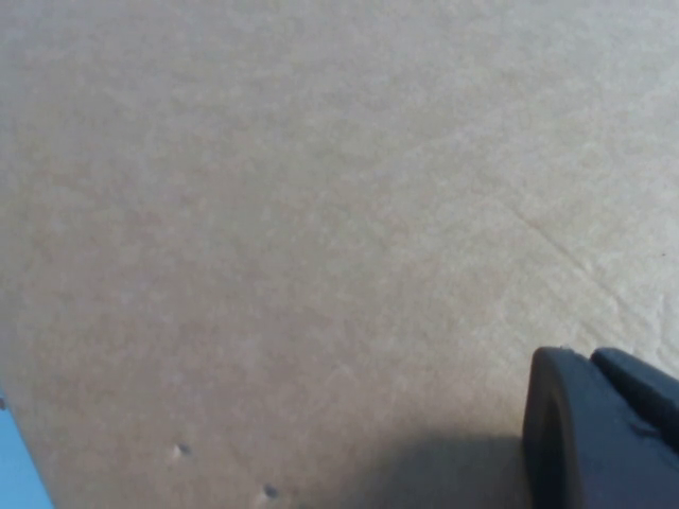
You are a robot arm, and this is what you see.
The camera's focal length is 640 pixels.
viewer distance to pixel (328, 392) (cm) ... 12.1
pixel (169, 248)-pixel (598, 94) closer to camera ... pixel (169, 248)
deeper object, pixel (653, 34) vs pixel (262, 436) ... pixel (653, 34)
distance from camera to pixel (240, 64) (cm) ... 17.4
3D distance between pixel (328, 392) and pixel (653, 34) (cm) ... 16.4
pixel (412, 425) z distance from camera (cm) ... 11.9
